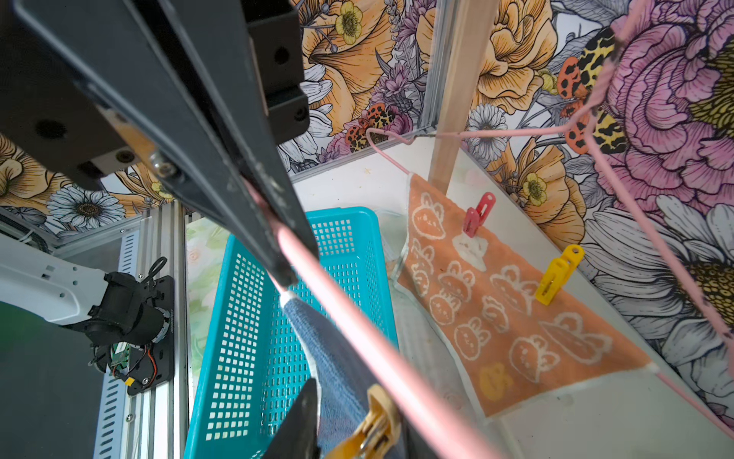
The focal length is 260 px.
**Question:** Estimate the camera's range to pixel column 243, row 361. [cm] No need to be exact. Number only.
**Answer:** 40

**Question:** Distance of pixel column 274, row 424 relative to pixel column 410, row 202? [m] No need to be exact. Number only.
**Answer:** 0.36

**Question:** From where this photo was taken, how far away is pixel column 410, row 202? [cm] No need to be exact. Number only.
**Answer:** 32

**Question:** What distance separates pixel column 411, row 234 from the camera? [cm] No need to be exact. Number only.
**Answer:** 36

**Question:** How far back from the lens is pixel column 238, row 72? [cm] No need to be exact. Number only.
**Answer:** 6

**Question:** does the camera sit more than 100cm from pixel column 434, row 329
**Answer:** no

